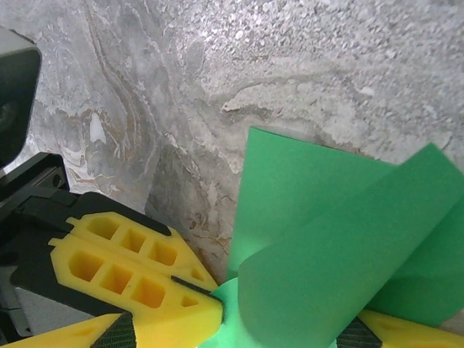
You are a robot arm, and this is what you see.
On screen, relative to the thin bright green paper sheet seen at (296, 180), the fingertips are lower.
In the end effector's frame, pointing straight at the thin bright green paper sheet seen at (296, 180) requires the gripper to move up.
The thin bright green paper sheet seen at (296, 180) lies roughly 1.8in from the fingertips.
